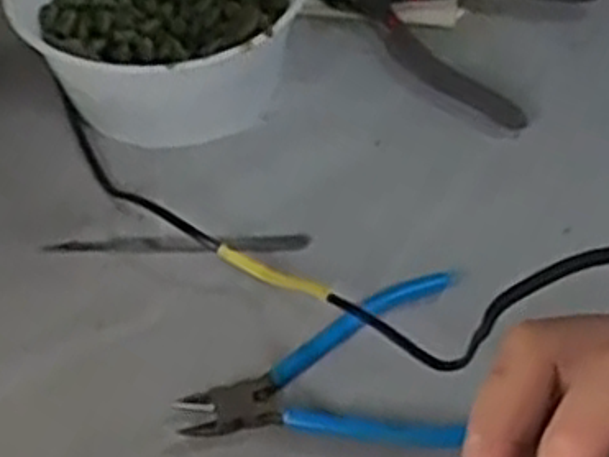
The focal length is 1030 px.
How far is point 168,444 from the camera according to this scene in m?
0.466

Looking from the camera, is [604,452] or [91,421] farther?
[91,421]

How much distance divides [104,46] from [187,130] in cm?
7.4

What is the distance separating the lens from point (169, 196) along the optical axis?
23.01 inches

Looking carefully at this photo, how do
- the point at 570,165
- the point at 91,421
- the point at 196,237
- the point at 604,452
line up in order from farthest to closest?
the point at 570,165, the point at 196,237, the point at 91,421, the point at 604,452

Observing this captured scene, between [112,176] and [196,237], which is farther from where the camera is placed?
[112,176]

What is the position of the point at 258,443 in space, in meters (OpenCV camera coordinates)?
(-0.021, 0.097, 0.461)

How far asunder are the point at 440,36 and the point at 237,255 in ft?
0.752

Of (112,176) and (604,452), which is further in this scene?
(112,176)

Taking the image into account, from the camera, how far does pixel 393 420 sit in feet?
1.539

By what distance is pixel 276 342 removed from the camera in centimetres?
50.3

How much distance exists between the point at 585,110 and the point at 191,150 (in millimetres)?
234

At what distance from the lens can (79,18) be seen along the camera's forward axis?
25.05 inches

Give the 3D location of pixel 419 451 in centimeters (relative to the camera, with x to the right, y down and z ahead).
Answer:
(5.2, 10.0, 45.4)

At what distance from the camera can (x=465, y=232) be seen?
0.574 m

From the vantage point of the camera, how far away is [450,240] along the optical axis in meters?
0.573

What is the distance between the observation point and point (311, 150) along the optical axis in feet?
2.015

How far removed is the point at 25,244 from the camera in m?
0.566

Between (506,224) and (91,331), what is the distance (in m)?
0.234

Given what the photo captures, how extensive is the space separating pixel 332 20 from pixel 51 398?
0.327 m

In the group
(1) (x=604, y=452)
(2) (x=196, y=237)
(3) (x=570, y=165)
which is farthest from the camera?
(3) (x=570, y=165)

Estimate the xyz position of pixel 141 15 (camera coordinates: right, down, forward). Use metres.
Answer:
(-0.100, -0.130, 0.653)

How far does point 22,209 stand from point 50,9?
13.1cm
